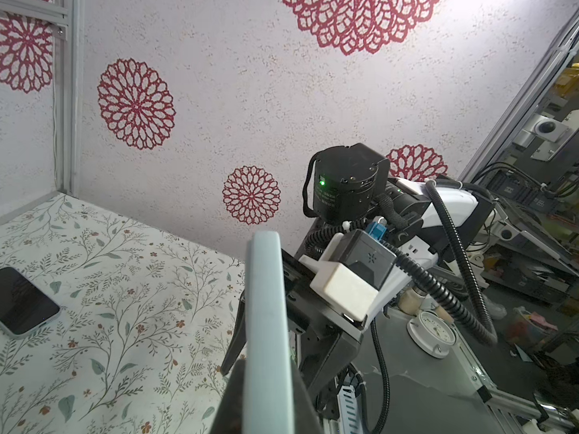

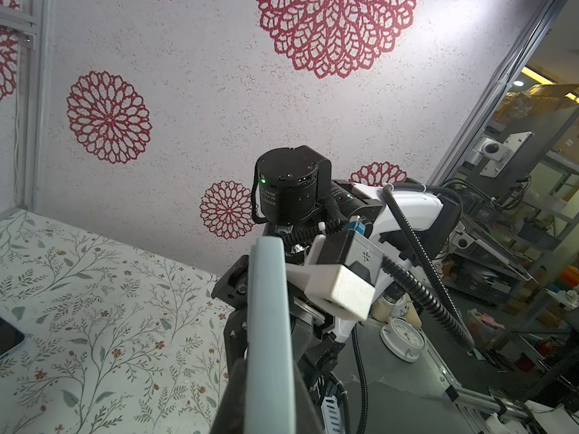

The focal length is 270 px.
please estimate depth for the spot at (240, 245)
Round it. 82cm.
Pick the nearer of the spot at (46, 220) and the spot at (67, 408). The spot at (67, 408).
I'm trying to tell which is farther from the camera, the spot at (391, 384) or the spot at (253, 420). The spot at (391, 384).
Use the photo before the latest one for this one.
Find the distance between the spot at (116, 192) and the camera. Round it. 78cm.
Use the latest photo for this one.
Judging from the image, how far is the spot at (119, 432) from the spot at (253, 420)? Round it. 46cm.
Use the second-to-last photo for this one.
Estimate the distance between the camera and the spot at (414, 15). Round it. 61cm.
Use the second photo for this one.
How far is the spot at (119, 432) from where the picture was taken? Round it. 37cm.
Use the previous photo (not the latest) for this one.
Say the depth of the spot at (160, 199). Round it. 79cm.
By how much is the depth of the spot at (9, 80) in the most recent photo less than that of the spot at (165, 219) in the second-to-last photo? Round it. 27cm.
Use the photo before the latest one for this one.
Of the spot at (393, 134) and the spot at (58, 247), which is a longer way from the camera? The spot at (393, 134).
